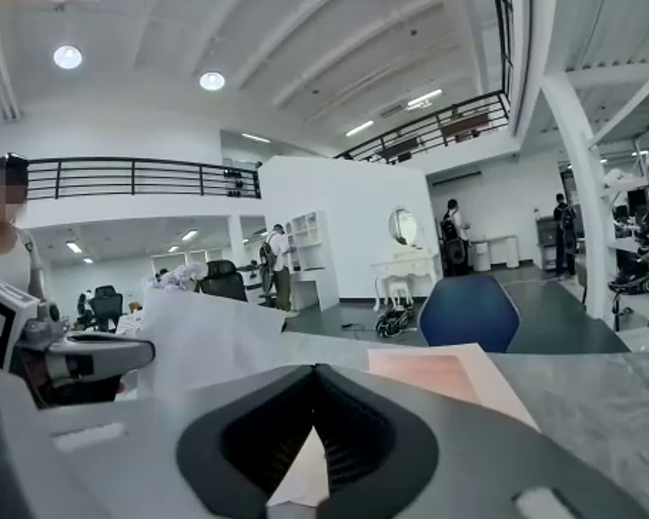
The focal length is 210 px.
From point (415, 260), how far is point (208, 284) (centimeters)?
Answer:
255 centimeters.
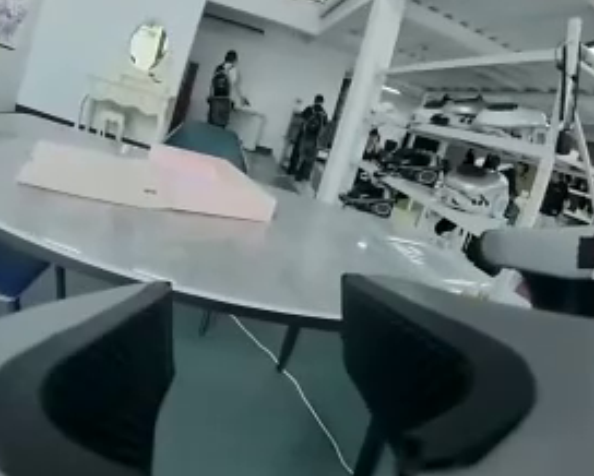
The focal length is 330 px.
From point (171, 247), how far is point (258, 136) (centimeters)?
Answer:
557 centimeters.
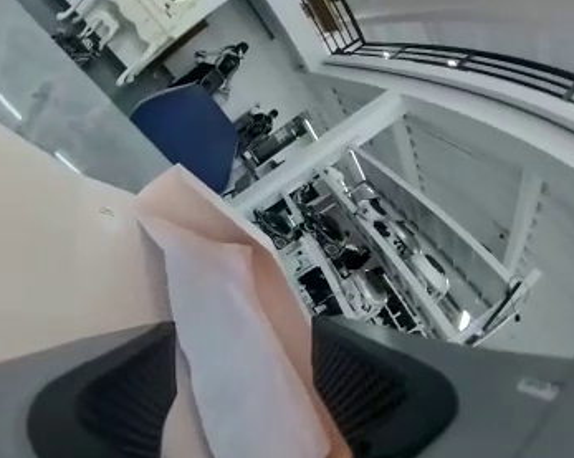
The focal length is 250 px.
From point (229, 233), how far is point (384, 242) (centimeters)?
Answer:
158 centimeters.
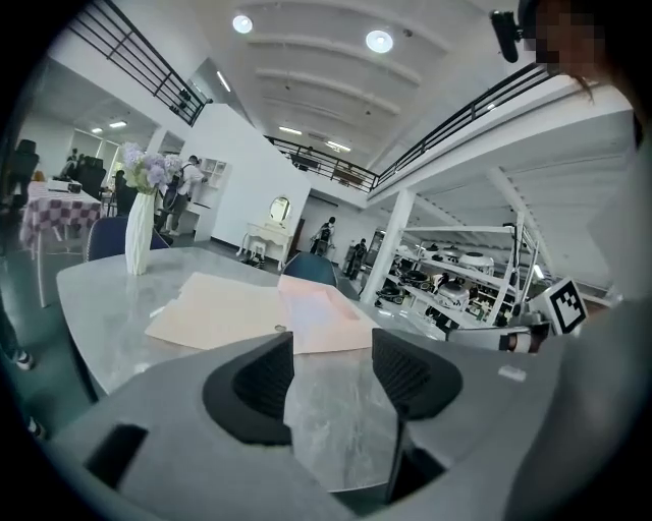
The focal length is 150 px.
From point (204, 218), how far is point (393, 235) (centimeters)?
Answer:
396 centimeters.
